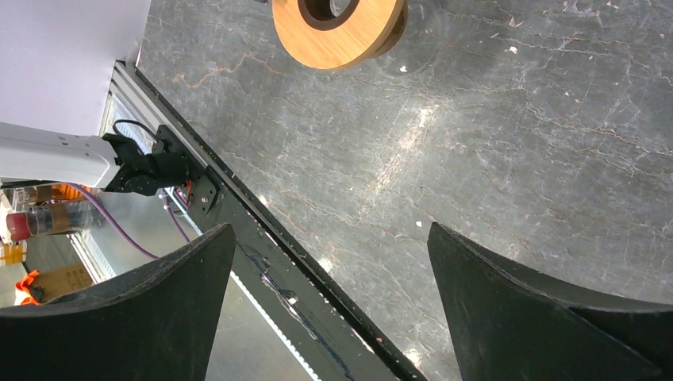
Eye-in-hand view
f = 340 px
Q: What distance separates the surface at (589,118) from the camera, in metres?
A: roughly 0.302 m
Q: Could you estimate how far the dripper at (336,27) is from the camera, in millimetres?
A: roughly 263 mm
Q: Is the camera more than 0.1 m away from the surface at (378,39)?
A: yes
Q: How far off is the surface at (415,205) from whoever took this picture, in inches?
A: roughly 15.9 in
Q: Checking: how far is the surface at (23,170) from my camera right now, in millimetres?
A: roughly 407 mm
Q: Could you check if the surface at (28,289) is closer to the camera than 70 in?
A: no
